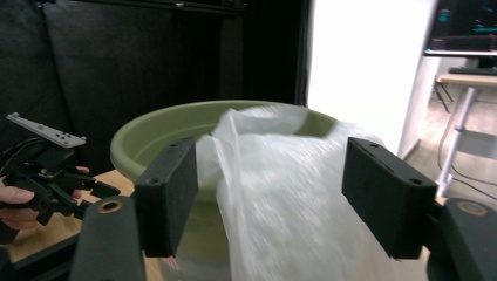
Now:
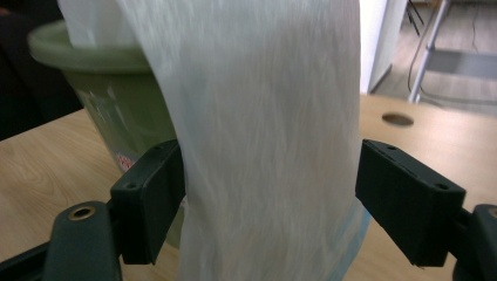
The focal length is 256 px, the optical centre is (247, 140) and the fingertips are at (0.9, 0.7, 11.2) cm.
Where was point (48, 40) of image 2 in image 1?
[120, 148]
